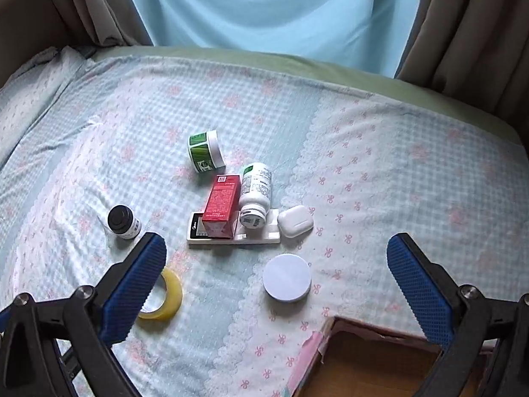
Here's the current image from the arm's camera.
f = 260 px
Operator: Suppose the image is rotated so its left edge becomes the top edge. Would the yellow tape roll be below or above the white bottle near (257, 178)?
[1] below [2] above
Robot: 2
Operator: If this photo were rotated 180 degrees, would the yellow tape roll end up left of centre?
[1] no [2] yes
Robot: 1
